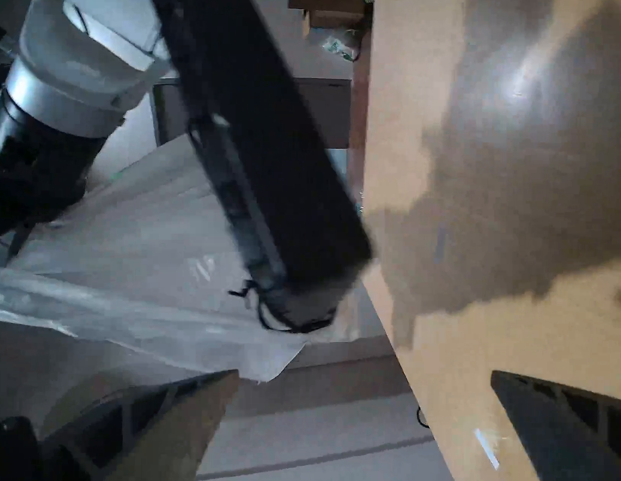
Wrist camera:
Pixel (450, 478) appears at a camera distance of 140.9 centimeters.
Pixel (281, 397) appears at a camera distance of 212.1 centimeters.
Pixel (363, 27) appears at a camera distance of 330.6 centimeters.
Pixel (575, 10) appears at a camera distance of 19.1 centimeters.
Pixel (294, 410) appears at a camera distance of 202.4 centimeters.
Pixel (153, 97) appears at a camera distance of 392.3 centimeters.
